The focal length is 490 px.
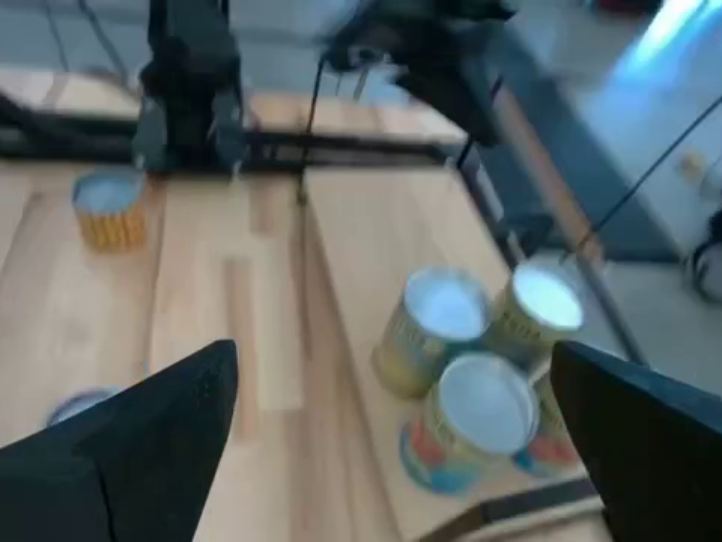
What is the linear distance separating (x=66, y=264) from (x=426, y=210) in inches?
15.08

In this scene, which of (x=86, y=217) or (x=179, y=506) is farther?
(x=86, y=217)

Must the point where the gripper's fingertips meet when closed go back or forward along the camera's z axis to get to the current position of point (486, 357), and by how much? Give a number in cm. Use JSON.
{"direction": "forward", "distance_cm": 22.7}

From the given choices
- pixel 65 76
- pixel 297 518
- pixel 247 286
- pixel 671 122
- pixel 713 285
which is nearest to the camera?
pixel 297 518

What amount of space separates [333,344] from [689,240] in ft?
7.588

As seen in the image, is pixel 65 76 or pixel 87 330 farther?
pixel 65 76

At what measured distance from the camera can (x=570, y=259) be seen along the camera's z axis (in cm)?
194.2

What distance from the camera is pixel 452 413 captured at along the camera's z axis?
0.305m

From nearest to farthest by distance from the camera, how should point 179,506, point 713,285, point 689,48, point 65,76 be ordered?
point 179,506
point 65,76
point 713,285
point 689,48

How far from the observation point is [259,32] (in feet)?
8.176

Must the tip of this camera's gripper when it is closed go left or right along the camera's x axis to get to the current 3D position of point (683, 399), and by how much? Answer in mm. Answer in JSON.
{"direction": "right", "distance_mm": 40}

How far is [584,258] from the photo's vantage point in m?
1.969

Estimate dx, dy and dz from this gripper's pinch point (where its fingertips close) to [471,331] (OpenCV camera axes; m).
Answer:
(0.070, 0.025, 0.242)

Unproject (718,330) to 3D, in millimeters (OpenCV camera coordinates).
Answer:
(1395, 232, 1895)

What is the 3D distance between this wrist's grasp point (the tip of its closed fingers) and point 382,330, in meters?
0.345

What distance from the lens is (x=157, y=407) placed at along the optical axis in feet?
0.232

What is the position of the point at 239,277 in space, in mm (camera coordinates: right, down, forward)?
(-126, 7, 507)

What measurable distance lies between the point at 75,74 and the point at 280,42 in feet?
6.588

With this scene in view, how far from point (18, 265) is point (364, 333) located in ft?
1.106

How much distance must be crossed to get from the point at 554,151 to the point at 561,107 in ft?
1.529

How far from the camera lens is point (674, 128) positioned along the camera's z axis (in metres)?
2.850

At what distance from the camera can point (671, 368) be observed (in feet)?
5.646

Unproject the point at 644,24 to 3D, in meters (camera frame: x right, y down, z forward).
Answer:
(2.239, -1.941, 3.841)

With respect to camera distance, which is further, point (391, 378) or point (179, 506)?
point (391, 378)

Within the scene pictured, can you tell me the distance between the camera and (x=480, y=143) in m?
0.334

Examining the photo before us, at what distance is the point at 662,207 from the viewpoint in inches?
92.20

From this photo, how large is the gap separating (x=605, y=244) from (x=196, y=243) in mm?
1956
